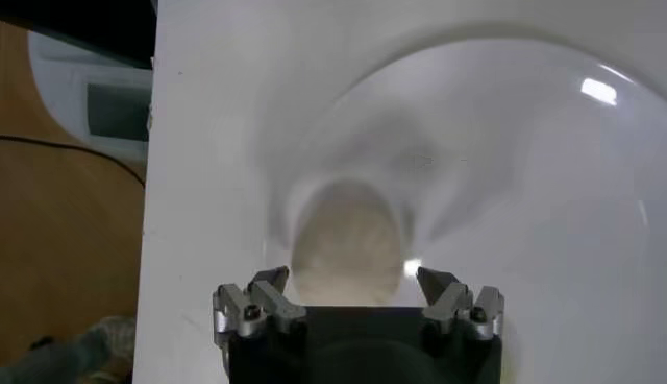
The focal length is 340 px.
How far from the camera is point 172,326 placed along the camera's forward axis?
0.924 feet

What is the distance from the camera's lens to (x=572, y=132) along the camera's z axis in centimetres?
23.6

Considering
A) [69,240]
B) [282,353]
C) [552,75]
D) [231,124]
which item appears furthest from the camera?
[69,240]

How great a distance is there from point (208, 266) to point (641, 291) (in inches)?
12.80

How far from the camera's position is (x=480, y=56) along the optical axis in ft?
0.743

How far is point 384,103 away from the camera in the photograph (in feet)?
0.786

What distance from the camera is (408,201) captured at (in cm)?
25.7

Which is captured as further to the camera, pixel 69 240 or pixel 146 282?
pixel 69 240

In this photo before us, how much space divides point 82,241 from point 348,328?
1.207 m

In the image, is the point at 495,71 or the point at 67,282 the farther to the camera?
the point at 67,282

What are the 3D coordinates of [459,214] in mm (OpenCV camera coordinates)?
(91, 16, 254)

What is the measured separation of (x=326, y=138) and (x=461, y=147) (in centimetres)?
9.9

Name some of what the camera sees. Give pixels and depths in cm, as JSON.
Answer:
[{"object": "baozi", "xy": [347, 242], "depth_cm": 26.0}]

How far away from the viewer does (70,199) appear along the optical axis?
1046 mm

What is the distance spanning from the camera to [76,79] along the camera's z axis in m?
0.814

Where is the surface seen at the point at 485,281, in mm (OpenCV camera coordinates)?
(111, 66, 256)

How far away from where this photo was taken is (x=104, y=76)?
2.624 feet

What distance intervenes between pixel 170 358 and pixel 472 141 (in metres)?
0.298
